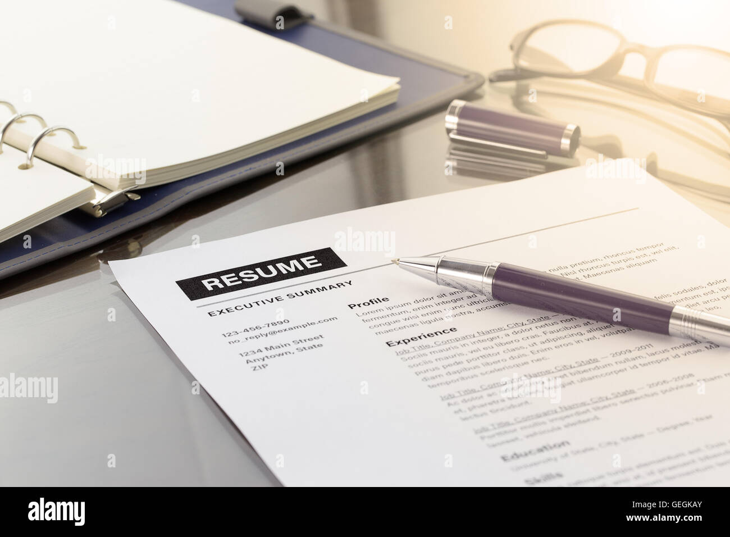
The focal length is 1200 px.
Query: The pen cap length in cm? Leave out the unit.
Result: 5.4
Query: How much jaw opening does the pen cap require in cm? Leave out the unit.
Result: 1.4
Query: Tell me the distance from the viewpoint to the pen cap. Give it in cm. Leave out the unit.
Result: 48.2
